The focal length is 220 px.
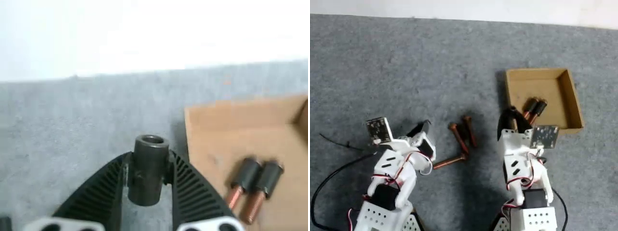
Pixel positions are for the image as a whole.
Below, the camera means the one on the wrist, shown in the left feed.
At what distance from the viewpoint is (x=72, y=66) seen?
462mm

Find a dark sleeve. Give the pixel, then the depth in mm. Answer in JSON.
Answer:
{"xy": [147, 181], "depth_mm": 117}

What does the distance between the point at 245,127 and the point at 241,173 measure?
0.274 ft

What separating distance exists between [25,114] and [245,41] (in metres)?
0.42

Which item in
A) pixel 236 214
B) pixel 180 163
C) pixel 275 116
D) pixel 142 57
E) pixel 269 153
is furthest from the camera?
pixel 142 57

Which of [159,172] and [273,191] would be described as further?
[273,191]

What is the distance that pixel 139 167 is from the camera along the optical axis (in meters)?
0.12

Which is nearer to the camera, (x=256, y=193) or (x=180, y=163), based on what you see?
(x=180, y=163)

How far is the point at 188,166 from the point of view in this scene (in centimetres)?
11.1

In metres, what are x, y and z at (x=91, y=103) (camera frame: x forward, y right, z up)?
(0.384, -0.120, 0.020)

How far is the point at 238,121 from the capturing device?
0.28 m

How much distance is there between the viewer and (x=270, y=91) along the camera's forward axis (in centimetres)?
34.2

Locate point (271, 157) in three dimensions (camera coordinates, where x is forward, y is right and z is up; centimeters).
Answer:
(24.3, 12.5, -4.7)

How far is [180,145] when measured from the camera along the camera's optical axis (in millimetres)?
276

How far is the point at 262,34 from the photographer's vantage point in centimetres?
39.2

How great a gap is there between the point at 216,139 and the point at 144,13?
25.6 cm

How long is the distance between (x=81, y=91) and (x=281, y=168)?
356 millimetres

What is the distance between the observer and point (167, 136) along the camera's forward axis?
0.959 ft
